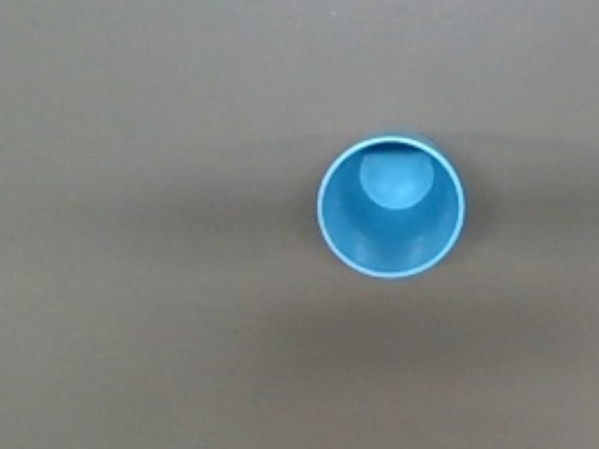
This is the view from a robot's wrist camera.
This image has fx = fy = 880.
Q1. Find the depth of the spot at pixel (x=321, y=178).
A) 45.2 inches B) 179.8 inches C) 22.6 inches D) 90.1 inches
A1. C) 22.6 inches

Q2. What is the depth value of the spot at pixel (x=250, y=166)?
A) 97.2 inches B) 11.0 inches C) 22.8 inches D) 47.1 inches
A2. C) 22.8 inches

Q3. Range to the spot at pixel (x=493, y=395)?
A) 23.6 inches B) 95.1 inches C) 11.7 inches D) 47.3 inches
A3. A) 23.6 inches

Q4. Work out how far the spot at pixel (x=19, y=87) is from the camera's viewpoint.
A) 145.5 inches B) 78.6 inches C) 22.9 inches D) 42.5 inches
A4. C) 22.9 inches

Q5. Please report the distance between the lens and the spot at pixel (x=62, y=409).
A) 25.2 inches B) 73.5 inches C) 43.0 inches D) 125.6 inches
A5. A) 25.2 inches

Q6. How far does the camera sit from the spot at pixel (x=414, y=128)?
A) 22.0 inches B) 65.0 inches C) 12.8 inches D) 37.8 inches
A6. A) 22.0 inches

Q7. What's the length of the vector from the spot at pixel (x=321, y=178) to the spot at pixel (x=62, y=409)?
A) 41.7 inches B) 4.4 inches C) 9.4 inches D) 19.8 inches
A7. C) 9.4 inches

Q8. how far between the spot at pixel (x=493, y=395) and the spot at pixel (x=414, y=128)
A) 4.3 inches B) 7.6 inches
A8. B) 7.6 inches

